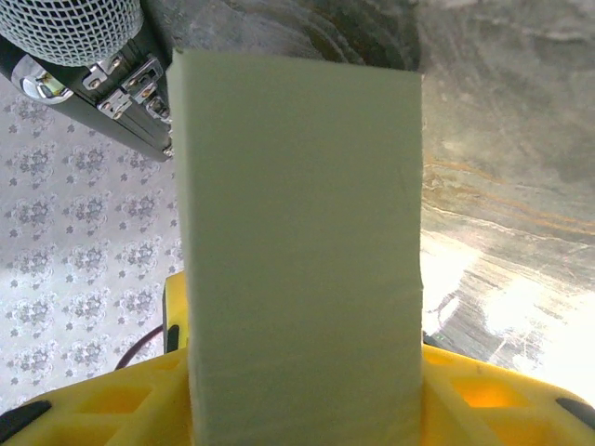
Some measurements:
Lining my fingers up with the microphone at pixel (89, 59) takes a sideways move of 7.4 centimetres to the left.
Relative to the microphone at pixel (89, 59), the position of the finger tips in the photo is lower.
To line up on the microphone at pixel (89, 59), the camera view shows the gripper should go up.
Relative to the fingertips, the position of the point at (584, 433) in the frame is lower.
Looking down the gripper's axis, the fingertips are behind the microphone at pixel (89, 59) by 7.0 centimetres.
